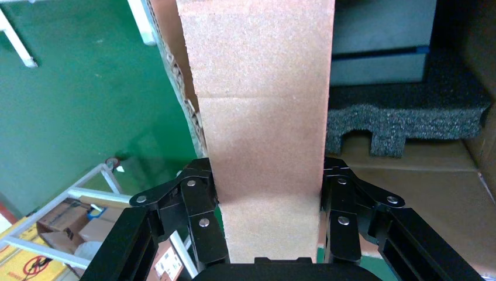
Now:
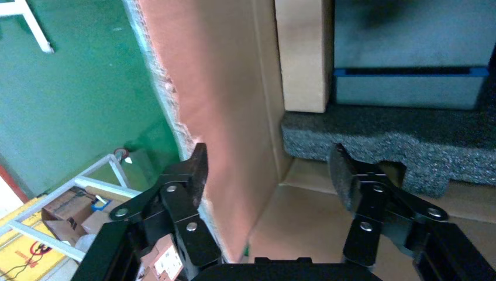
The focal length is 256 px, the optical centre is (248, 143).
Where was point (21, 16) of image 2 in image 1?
[2, 32]
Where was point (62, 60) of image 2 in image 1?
[46, 73]
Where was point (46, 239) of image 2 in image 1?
[45, 250]
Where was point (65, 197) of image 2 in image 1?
[60, 209]
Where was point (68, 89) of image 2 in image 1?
[54, 102]
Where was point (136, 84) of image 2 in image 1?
[124, 92]
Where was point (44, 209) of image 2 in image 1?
[39, 223]
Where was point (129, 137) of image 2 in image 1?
[120, 146]
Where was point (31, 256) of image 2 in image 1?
[26, 276]
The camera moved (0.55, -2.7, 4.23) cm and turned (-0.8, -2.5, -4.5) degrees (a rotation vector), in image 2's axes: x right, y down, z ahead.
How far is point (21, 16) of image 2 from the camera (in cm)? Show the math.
In image 1: (2, 32)
Lens distortion: small
With the camera's turn undone = (2, 32) rotated by (0.8, 2.5, 4.5) degrees = (30, 14)
Shift in x = 30 - 21 = 9 px, too small to triangulate
Depth by eye ≈ 116.2 cm
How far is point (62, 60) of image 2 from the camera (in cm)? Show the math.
In image 1: (46, 73)
Lens distortion: small
With the camera's turn undone = (46, 73) rotated by (0.8, 2.5, 4.5) degrees = (69, 57)
Shift in x = 69 - 62 = 7 px, too small to triangulate
Depth by eye ≈ 122.6 cm
